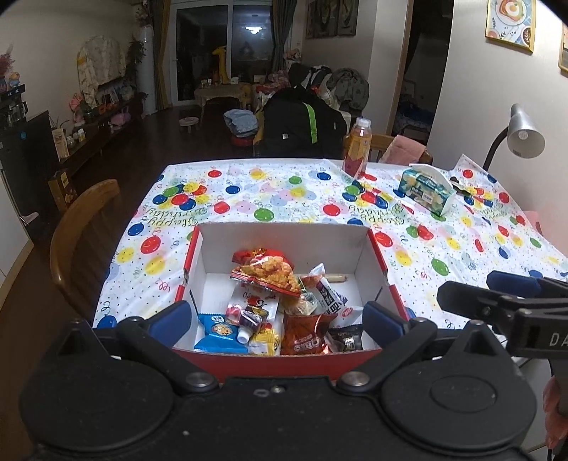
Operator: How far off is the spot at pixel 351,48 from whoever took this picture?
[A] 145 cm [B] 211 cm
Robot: [B]
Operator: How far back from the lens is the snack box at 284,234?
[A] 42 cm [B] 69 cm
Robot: [A]
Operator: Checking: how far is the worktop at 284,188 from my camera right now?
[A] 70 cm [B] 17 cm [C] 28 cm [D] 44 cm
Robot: [A]
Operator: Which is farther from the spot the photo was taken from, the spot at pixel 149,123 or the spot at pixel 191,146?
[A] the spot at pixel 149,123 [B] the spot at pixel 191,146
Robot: [A]
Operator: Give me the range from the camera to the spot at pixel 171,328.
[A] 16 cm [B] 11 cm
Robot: [B]
